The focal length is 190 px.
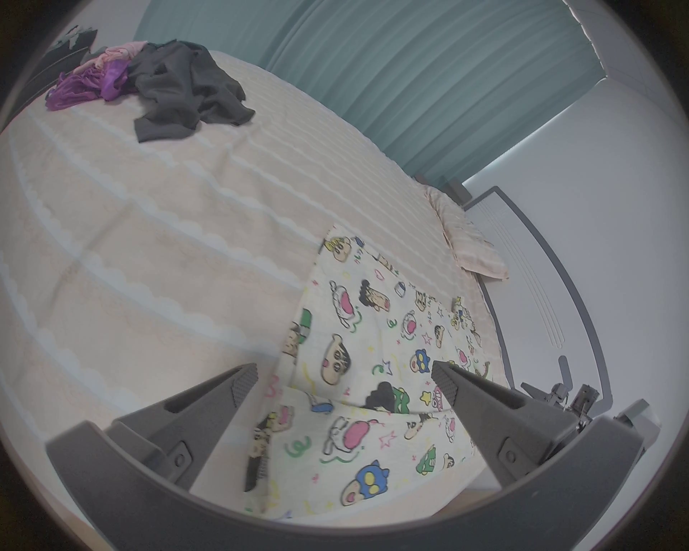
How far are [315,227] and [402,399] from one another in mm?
271

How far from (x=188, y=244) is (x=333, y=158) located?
1.408 ft

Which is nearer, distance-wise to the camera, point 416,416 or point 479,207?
point 416,416

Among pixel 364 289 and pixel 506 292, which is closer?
pixel 364 289

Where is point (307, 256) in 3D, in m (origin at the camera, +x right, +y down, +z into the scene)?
(-0.045, -0.024, 0.232)

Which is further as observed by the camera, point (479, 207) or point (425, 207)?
point (479, 207)

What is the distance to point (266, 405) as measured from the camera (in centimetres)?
12.6

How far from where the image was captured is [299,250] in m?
0.227

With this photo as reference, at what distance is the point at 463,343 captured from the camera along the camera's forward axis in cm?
40.0

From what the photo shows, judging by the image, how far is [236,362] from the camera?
0.425 feet

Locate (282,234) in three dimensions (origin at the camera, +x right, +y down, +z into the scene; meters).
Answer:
(-0.075, -0.051, 0.222)

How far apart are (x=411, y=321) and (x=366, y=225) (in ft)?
0.670

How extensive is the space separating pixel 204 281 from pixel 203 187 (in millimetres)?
124

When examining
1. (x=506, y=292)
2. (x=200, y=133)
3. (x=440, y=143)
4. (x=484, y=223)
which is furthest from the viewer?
(x=440, y=143)

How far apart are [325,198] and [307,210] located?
0.213ft

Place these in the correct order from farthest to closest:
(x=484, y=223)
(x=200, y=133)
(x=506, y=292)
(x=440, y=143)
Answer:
(x=440, y=143) → (x=484, y=223) → (x=506, y=292) → (x=200, y=133)

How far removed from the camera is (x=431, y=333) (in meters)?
0.334

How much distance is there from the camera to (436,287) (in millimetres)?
450

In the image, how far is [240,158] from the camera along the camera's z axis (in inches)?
9.13

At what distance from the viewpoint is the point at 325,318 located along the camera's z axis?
0.663 feet

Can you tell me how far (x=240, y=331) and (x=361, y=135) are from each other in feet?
3.711

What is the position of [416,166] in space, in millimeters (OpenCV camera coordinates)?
(604, -907, 1356)

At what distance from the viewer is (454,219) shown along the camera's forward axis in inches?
33.99
